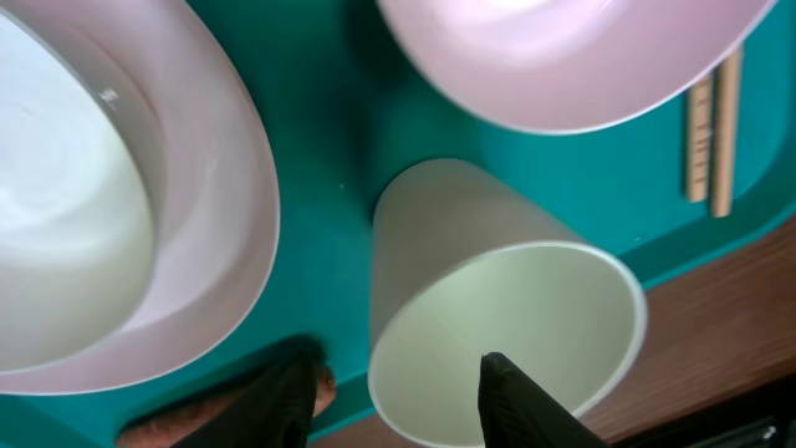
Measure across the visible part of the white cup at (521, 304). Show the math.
True size ≈ 7.5 cm
Endpoints: (371, 300), (645, 309)
Size in the image = √((645 − 371)² + (309 − 300)²) = 274 px
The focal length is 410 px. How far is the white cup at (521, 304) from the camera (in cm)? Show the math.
Distance from the camera = focal length × true size / size in the image = 410 × 7.5 / 274 = 11.2 cm
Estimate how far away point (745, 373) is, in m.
0.287
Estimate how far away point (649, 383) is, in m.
0.275
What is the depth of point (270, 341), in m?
0.203
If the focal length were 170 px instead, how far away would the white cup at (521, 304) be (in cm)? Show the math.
Distance from the camera = focal length × true size / size in the image = 170 × 7.5 / 274 = 4.7 cm
